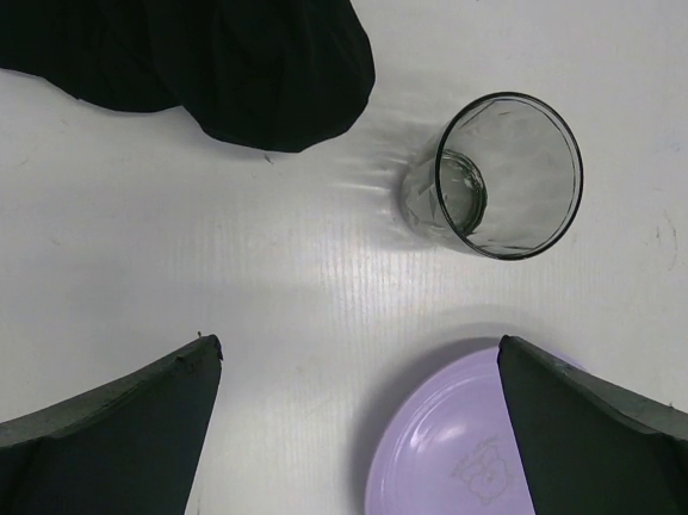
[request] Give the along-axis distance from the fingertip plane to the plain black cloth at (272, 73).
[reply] about 13.4 centimeters
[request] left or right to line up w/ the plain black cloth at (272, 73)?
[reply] left
